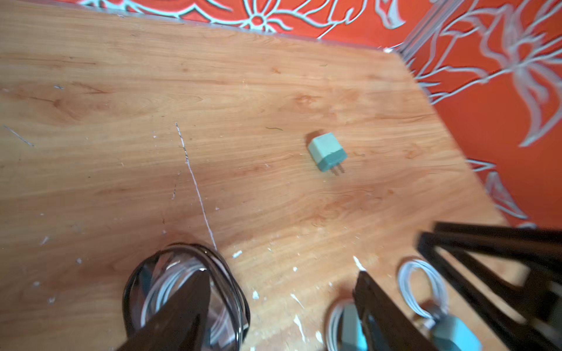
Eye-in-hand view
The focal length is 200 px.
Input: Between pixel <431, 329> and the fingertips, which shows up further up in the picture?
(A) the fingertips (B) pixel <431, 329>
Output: (A) the fingertips
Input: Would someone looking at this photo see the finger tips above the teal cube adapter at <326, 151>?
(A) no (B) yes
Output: (A) no
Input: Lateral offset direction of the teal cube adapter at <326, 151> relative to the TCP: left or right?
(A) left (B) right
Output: (B) right
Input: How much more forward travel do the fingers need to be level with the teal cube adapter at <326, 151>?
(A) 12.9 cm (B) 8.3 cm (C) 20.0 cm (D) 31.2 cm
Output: (C) 20.0 cm
